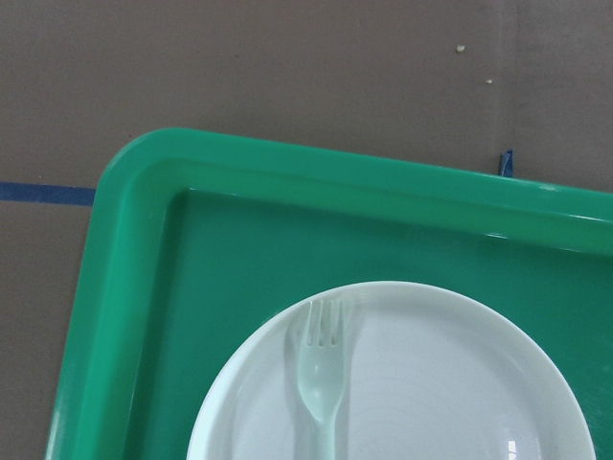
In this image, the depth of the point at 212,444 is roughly 210 mm.
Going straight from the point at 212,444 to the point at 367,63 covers 206 mm.
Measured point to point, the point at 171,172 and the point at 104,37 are 92 mm apart.
